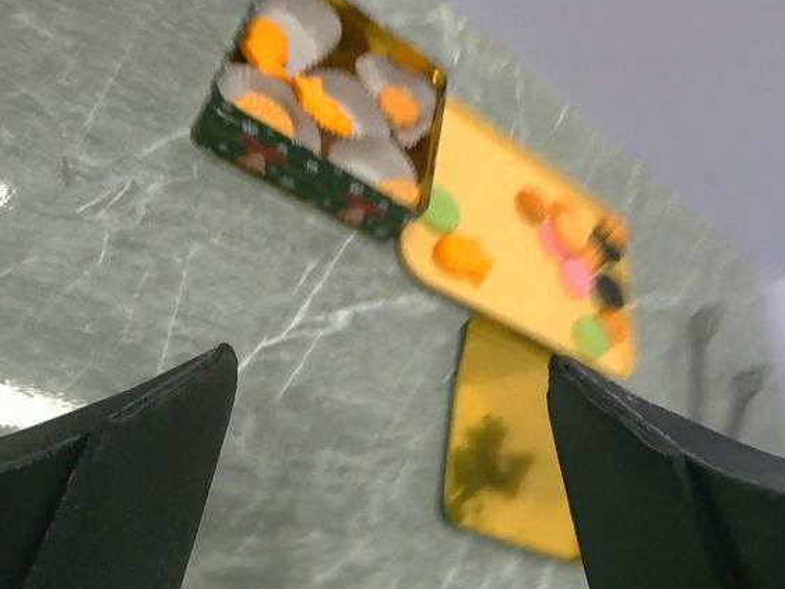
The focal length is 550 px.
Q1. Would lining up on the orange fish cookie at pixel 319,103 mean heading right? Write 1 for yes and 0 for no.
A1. 0

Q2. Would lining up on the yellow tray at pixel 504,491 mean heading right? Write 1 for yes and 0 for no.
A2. 1

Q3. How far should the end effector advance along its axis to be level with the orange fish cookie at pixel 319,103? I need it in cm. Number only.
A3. 30.5

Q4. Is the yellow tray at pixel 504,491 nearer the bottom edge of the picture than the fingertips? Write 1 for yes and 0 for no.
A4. 1

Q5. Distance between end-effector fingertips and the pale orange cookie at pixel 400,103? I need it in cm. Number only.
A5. 38.9

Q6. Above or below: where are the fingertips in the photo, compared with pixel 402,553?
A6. above

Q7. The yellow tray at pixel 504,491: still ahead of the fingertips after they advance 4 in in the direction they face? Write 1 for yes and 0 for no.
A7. 0

